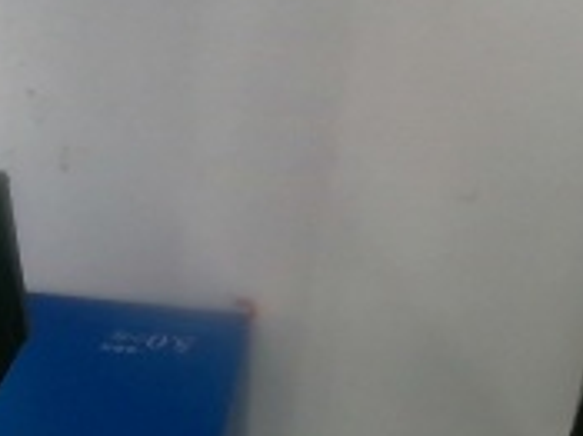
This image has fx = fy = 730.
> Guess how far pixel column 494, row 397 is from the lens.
around 31.8 cm
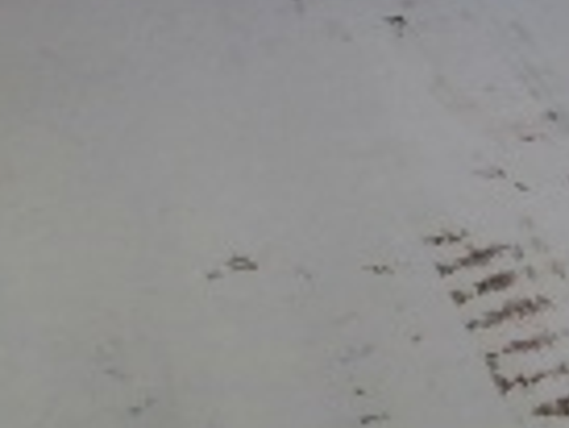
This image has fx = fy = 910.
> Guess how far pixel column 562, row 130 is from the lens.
around 34.1 cm
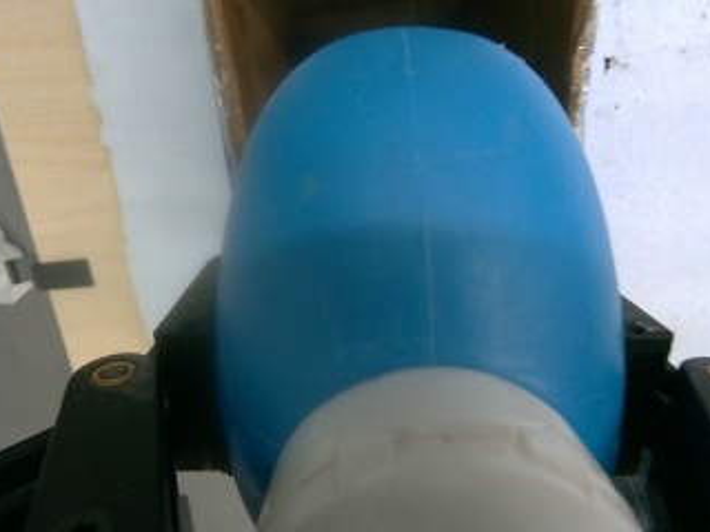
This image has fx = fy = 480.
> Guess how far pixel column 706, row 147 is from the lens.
around 28.8 cm
